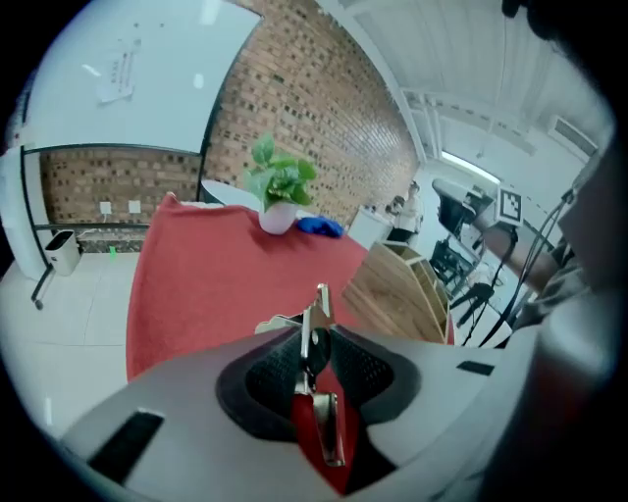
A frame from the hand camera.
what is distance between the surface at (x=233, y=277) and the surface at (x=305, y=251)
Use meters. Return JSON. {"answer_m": 0.196}
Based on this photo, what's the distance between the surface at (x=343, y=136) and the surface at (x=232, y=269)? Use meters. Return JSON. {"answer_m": 1.929}
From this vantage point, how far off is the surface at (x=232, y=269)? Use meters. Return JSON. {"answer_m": 0.219}
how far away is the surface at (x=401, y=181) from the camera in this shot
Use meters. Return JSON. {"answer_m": 3.117}
